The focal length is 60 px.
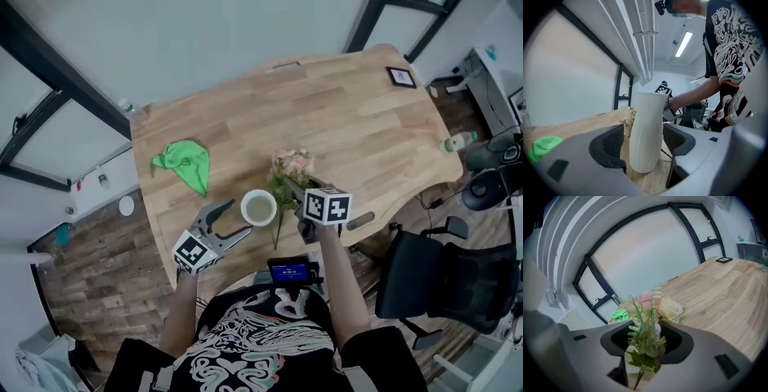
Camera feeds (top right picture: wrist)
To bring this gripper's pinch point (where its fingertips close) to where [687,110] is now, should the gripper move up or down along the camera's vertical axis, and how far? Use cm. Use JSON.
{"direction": "down", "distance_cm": 23.2}

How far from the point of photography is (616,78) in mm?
1312

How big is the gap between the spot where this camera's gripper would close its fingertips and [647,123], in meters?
0.012

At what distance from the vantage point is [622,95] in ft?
5.679

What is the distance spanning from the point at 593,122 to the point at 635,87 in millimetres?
1977

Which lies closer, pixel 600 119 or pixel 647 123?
pixel 647 123

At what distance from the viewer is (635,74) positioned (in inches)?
82.40

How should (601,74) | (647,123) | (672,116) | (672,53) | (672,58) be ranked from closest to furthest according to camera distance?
(647,123)
(672,116)
(601,74)
(672,53)
(672,58)

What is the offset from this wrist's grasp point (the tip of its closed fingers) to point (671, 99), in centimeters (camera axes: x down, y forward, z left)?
(-4.1, 12.0, -10.4)

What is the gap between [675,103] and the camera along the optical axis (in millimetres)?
221

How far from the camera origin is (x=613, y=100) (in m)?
1.298

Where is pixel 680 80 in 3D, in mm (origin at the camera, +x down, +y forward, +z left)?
(-985, 3096, -2129)

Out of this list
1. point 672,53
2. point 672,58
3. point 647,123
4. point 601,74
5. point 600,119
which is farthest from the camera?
point 672,58

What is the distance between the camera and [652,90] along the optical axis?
327.2 cm

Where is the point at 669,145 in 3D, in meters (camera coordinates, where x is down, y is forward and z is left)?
(0.074, 0.068, -0.036)

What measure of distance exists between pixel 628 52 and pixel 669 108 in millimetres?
1378

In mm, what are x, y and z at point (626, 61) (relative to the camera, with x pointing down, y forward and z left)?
(-865, 1243, 452)

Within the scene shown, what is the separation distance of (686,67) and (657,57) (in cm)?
204.8

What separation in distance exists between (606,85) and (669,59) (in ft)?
12.171

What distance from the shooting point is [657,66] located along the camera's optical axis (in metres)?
3.319

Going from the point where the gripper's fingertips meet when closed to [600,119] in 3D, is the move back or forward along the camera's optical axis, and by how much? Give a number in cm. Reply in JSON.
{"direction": "forward", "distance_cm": 30.1}

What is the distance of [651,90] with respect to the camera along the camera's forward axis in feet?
10.758

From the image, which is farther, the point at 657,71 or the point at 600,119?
the point at 657,71

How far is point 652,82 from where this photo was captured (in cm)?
330.1

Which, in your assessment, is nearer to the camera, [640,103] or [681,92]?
[640,103]

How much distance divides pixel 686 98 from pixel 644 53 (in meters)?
1.444

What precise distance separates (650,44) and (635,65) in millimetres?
791
